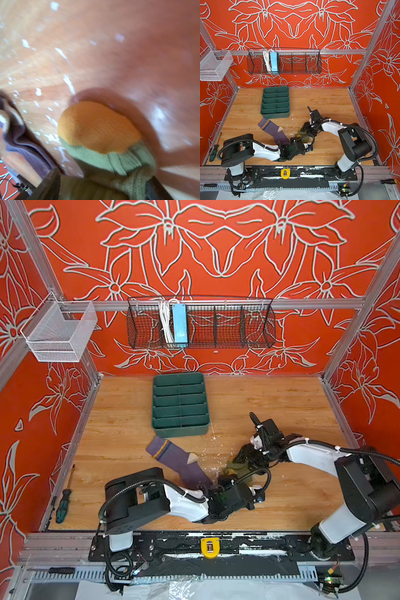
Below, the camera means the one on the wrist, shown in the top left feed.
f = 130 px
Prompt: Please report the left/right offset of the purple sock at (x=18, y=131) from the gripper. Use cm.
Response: Left 11.9 cm.

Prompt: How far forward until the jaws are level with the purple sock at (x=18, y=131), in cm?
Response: Approx. 9.4 cm.

